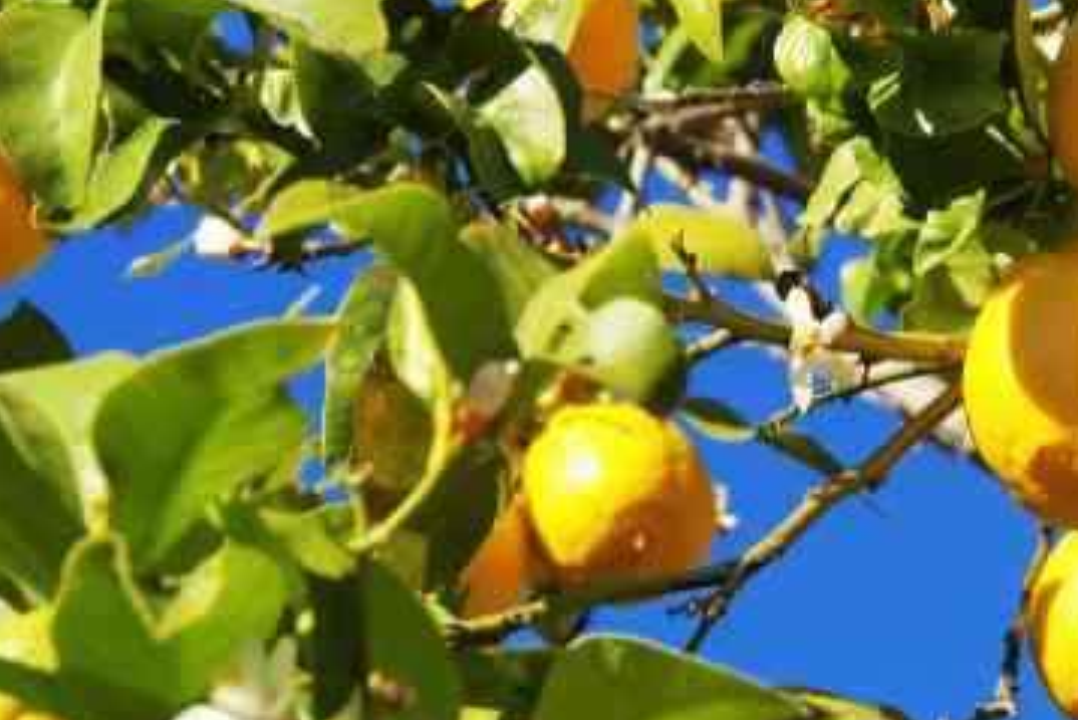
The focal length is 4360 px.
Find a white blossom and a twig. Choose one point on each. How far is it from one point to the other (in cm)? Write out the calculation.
White blossom: pixel (242, 706), depth ≈ 90.1 cm
Twig: pixel (841, 341), depth ≈ 114.9 cm
Gap across the image ≈ 14.3 cm
Depth gap = 114.9 − 90.1 = 24.8 cm
Total distance = √(gap across the image² + depth gap²) = √(14.3² + 24.8²) = 28.6 cm
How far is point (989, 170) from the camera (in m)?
1.149
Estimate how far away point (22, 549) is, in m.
0.941
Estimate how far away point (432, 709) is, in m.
0.947
